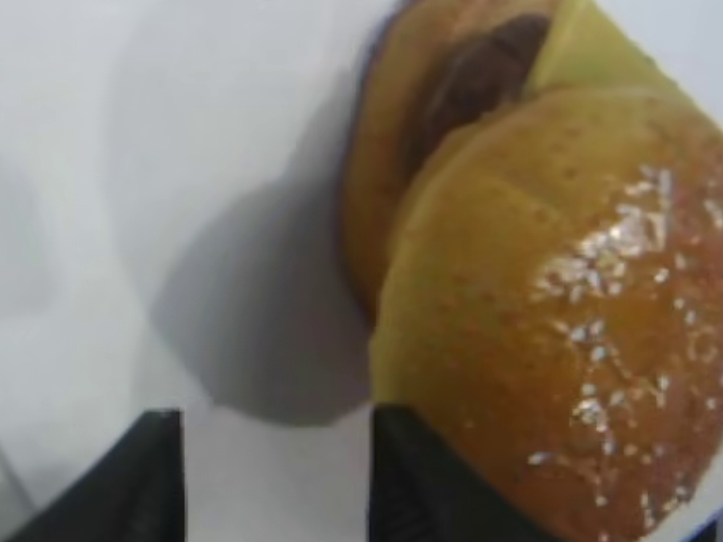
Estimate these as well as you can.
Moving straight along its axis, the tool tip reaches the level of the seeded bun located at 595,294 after 15 millimeters.
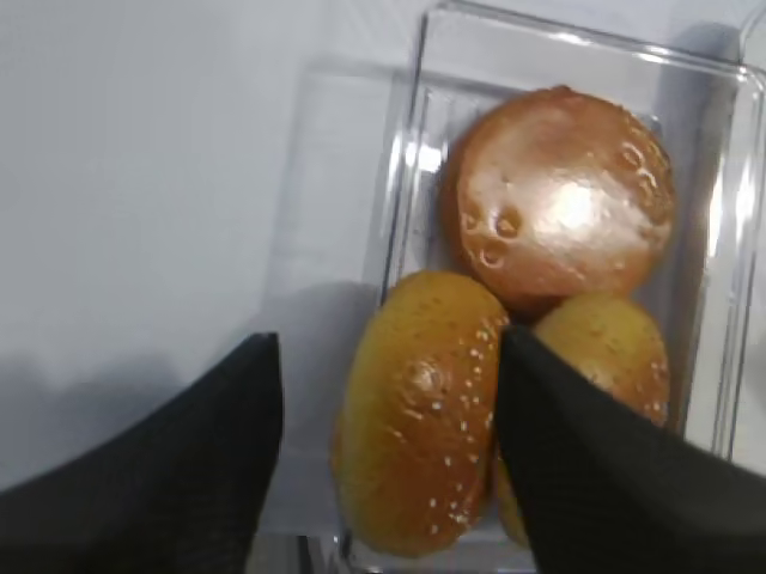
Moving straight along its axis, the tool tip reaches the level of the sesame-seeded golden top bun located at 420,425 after 28 millimeters.
